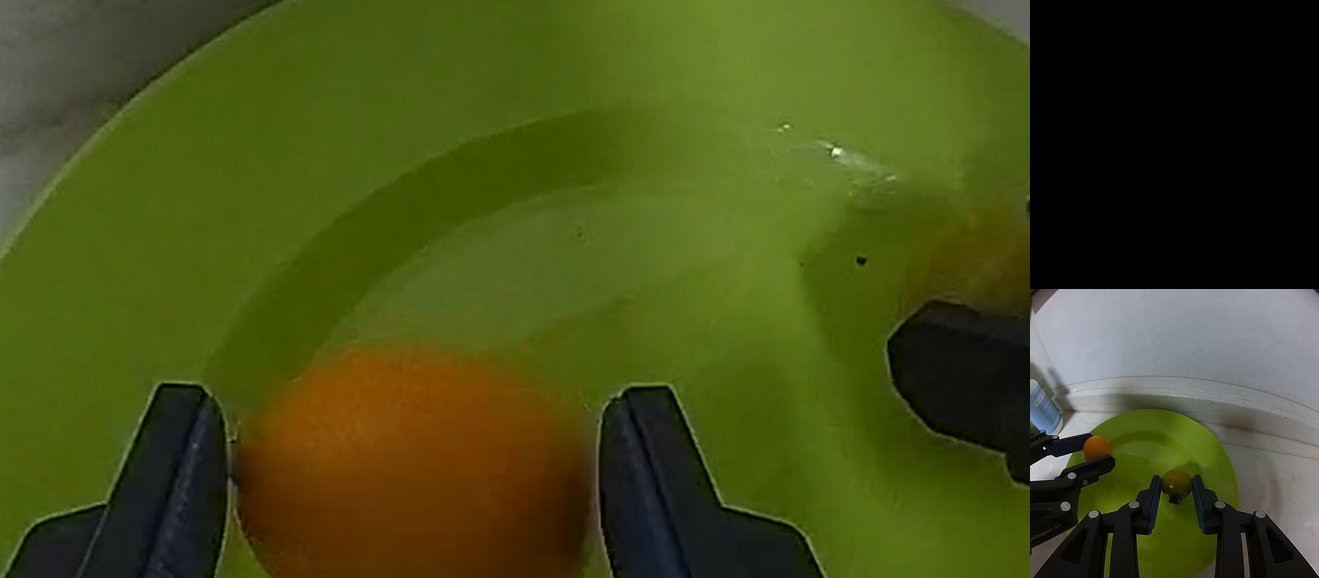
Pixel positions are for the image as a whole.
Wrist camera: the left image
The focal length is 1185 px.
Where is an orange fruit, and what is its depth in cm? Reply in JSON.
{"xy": [418, 488], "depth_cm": 10.3}
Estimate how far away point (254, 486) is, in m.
0.11
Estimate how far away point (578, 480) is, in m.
0.11
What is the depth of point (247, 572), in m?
0.15
